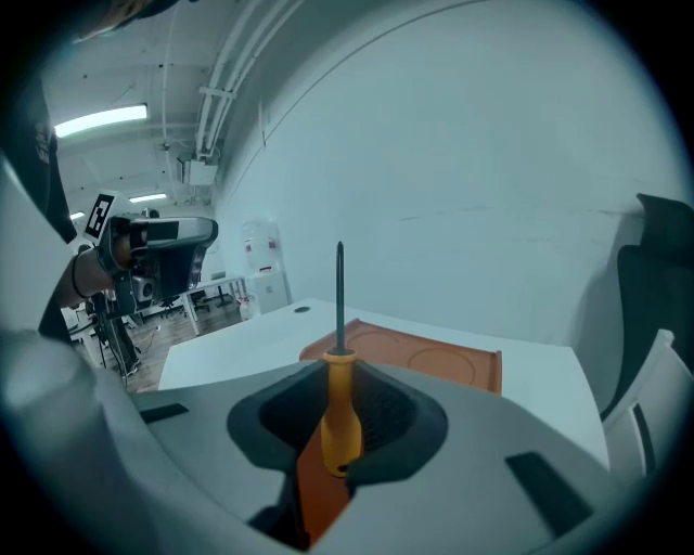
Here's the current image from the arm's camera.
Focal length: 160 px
### Which one is more distant from the lens: the spot at pixel x=243, y=280 or the screwdriver? Use a full sentence.
Of the pair the spot at pixel x=243, y=280 and the screwdriver, the one farther out is the spot at pixel x=243, y=280.

### Does the photo show an orange container? Write 1 for yes and 0 for no.
1

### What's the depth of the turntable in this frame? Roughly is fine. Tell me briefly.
I don't see the turntable anywhere in the frame.

### What is the distance between the camera and the spot at pixel x=474, y=326? Roughly is fine. Use a full sentence.
The photo places the spot at pixel x=474, y=326 at a depth of 52 centimeters.

### How far into the scene is the spot at pixel x=472, y=372, counting from the camera? Roughly is fine. Use a full sentence.
The spot at pixel x=472, y=372 has a depth from the camera of 16 centimeters.

